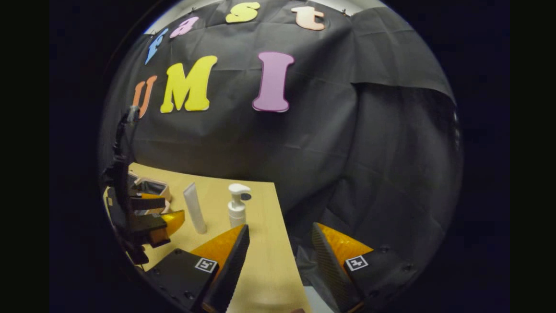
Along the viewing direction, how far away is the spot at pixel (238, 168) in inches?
Approximately 31.6 in
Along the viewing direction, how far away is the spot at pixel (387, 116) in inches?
Approximately 22.7 in
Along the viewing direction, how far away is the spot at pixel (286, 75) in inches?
Approximately 26.4 in
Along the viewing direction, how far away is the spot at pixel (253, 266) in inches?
Approximately 12.3 in
